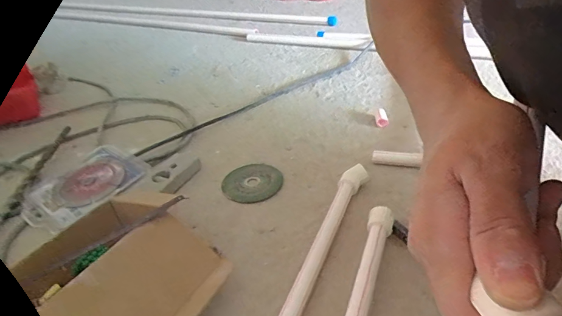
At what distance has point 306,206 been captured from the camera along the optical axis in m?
0.544

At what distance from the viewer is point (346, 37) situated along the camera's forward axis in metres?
1.052

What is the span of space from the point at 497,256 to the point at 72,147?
2.367ft

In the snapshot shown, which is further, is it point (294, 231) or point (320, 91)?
point (320, 91)

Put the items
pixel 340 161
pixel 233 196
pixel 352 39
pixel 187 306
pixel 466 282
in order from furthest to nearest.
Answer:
pixel 352 39, pixel 340 161, pixel 233 196, pixel 187 306, pixel 466 282

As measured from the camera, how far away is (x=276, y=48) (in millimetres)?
1085

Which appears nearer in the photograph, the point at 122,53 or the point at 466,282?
the point at 466,282

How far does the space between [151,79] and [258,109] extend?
1.026ft

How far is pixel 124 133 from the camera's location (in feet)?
2.407

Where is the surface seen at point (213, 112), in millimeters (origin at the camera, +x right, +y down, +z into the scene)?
(-139, -94, 790)

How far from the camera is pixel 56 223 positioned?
0.541 m

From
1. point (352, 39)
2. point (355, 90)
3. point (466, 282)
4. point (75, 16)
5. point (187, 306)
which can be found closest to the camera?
point (466, 282)

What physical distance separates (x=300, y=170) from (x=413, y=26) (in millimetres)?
363

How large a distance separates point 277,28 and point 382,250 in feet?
3.069

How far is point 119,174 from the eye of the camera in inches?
23.66

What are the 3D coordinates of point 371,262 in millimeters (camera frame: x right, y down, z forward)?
(101, 117, 428)

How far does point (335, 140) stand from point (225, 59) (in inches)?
19.15

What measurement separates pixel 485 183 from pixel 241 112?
0.633m

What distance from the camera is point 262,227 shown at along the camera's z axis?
1.693 ft

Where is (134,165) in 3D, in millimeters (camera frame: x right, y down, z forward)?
(-237, 12, 618)

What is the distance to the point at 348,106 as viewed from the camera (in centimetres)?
77.6

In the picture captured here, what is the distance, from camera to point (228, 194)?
1.850 ft

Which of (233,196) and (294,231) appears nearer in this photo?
(294,231)
